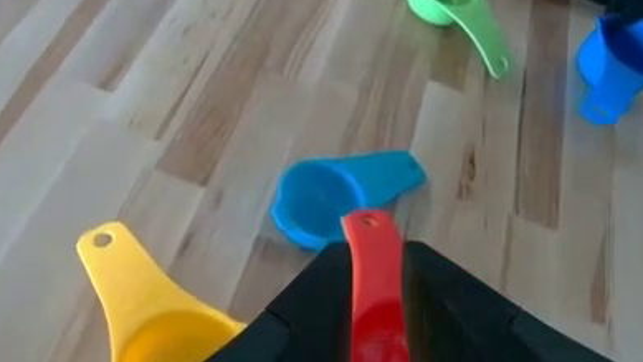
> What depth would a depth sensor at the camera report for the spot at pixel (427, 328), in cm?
8.6
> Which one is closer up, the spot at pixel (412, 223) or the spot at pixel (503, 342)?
spot at pixel (503, 342)
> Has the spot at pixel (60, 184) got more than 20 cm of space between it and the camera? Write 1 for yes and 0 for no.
1
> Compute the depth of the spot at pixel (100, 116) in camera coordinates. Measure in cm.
37.9
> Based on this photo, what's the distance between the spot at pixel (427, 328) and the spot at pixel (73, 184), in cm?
32.1
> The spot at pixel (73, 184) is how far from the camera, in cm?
35.2
